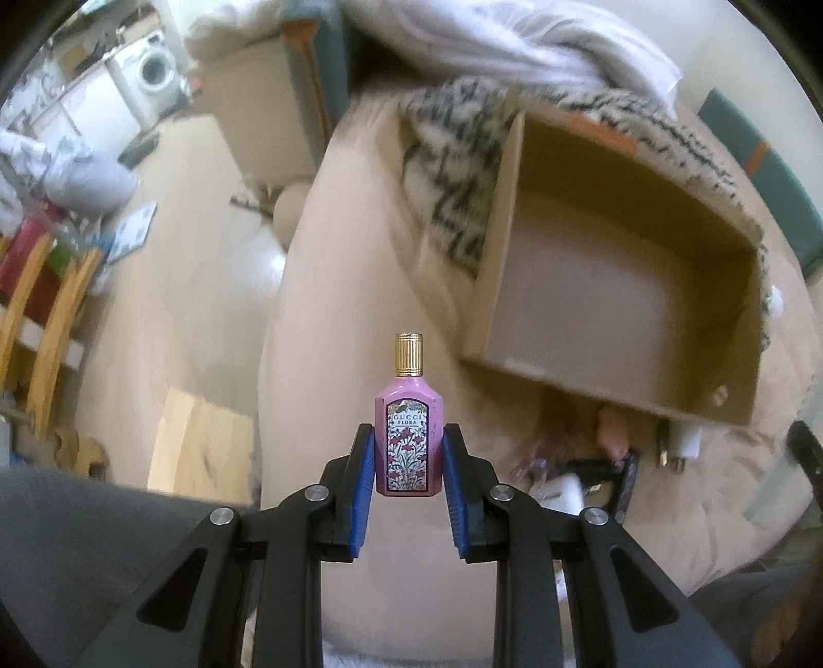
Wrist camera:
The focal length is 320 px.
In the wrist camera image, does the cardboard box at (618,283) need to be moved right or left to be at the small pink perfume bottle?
Left
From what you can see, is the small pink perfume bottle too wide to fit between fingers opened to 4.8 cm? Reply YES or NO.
NO
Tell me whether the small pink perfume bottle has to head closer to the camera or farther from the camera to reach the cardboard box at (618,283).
Farther
